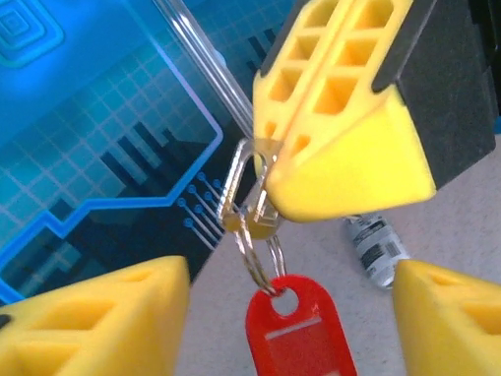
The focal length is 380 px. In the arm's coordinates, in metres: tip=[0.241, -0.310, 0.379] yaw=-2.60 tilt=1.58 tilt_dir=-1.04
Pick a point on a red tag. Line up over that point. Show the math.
Red tag: pixel (298, 332)
Spot straight below the gripper: (288, 279)
Error right in the picture: about -0.007 m, after correcting for the viewing angle (in raw pixels, the point is right of the landing spot)
Error up in the picture: about 0.000 m
Picture right, in the arm's axes = (cos(yaw), sin(yaw)) = (cos(-2.60), sin(-2.60)) = (-0.857, -0.516)
Picture up, in the arm's axes = (-sin(yaw), cos(yaw)) = (0.516, -0.857)
Move = error right * picture right + error up * picture up = -0.007 * (-0.857, -0.516) + 0.000 * (0.516, -0.857) = (0.006, 0.004) m
Goal = tip + move = (0.241, -0.310) + (0.006, 0.004) = (0.247, -0.306) m
Distance to move = sqrt(0.006^2 + 0.004^2) = 0.007 m
Lined up already (within 0.02 m)? 0.007 < 0.02, so yes
